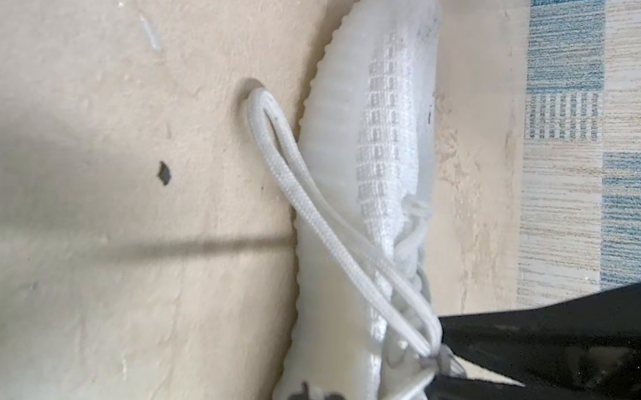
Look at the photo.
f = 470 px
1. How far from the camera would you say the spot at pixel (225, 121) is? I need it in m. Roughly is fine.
Roughly 0.14 m from the viewpoint.
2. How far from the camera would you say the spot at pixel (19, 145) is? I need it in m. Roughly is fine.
Roughly 0.09 m from the viewpoint.
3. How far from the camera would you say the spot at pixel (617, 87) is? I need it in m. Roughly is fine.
Roughly 0.67 m from the viewpoint.
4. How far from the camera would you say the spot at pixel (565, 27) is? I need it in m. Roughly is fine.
Roughly 0.71 m from the viewpoint.
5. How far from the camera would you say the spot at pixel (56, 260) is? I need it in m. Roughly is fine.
Roughly 0.10 m from the viewpoint.
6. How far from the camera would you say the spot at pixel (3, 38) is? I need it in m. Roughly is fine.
Roughly 0.09 m from the viewpoint.
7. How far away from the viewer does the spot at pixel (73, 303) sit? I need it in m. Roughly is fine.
Depth: 0.10 m.
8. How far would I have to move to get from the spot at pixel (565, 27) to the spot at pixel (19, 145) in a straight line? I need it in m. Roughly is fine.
Just about 0.79 m.
